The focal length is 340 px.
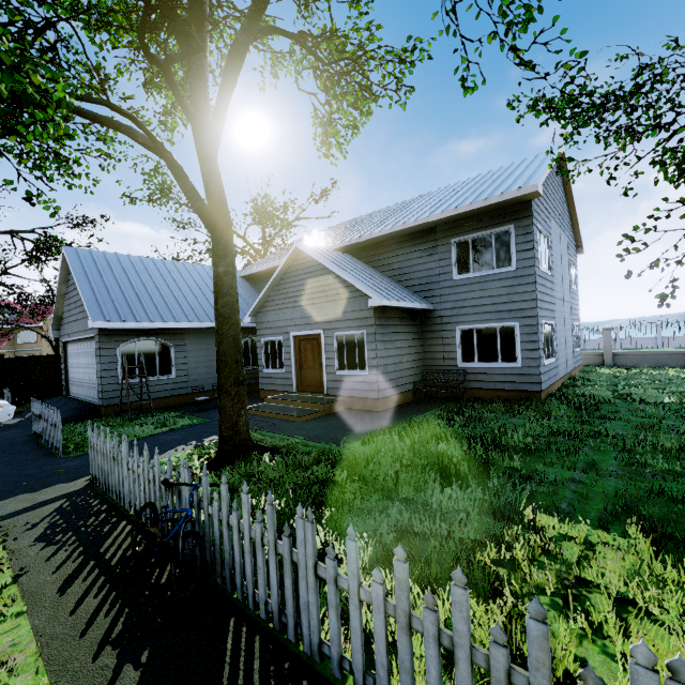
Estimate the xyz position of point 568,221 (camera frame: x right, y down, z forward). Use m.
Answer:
(10.56, -5.67, 15.98)

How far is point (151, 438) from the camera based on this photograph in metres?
9.04

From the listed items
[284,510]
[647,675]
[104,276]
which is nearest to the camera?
[647,675]

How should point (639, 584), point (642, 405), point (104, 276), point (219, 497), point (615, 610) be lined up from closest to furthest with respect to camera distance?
1. point (615, 610)
2. point (639, 584)
3. point (219, 497)
4. point (642, 405)
5. point (104, 276)

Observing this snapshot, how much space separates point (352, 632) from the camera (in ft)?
7.64

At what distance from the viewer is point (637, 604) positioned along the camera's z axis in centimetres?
282

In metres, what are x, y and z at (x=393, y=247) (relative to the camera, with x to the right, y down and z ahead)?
(1.98, -3.69, 13.34)

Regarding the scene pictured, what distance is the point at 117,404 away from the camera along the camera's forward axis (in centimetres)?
1231

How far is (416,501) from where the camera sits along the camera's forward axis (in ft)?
15.6

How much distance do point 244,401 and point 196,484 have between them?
3392 mm

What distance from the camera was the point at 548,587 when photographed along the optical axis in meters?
3.07

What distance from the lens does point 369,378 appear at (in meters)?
10.6

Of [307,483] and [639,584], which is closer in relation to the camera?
[639,584]

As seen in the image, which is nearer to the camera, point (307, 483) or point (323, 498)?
point (323, 498)

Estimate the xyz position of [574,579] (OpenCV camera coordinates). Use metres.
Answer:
(2.12, 2.17, 3.14)

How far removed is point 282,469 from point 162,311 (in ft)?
33.5

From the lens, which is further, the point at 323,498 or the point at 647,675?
the point at 323,498

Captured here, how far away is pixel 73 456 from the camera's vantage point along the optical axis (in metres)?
7.97

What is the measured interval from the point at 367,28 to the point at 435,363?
9491 millimetres

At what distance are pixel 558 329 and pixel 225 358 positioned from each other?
39.3 feet

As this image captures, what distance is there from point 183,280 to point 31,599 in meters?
14.4

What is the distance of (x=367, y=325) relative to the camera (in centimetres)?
1059

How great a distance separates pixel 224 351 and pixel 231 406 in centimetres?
109
